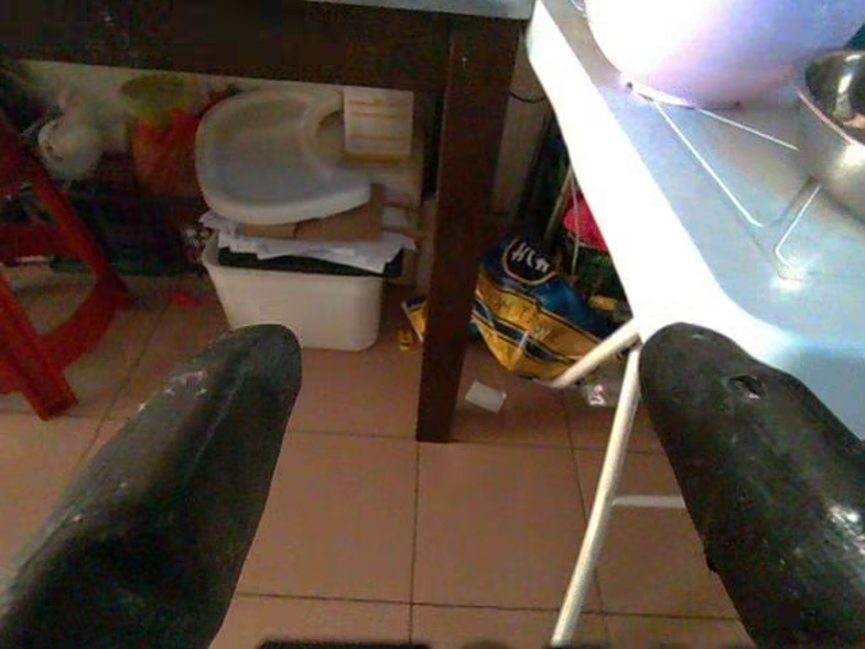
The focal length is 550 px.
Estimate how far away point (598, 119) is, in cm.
30.8
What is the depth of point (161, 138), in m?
1.05
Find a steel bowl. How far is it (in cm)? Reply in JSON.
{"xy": [830, 84], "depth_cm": 25.8}
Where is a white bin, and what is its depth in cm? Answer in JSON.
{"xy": [331, 311], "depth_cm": 98.5}
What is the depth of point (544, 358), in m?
0.88
